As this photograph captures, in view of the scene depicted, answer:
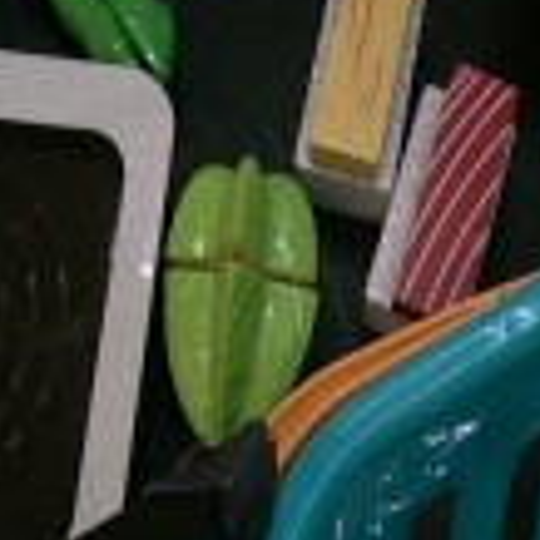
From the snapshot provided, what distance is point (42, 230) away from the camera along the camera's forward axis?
0.282m

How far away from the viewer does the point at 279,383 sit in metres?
0.261

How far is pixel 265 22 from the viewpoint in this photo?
13.13 inches

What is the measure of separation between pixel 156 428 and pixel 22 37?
0.141 meters

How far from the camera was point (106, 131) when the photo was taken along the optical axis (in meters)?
0.290

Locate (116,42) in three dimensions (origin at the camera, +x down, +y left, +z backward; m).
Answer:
(-0.063, 0.056, -0.310)

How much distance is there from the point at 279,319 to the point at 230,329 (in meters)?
0.017

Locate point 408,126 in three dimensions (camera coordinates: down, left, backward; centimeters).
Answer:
(-4.2, -5.5, -30.8)

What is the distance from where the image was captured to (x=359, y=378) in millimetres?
174

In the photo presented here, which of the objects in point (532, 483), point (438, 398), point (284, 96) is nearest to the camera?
point (438, 398)

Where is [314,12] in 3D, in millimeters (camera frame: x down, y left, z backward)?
(-80, -19, -333)

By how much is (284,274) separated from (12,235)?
94 mm

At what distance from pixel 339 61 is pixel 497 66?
7.2 centimetres

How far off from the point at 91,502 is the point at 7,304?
2.39 inches

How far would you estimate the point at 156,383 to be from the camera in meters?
0.281

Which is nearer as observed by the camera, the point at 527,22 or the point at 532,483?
the point at 532,483

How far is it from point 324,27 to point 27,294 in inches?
5.14

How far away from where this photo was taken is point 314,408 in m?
0.174

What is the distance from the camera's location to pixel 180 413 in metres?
0.278

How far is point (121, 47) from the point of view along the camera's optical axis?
30.9cm

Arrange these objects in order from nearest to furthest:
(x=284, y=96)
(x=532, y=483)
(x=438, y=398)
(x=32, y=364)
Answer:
(x=438, y=398) → (x=532, y=483) → (x=32, y=364) → (x=284, y=96)

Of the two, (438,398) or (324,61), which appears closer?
(438,398)

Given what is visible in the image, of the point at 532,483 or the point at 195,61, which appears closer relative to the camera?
the point at 532,483
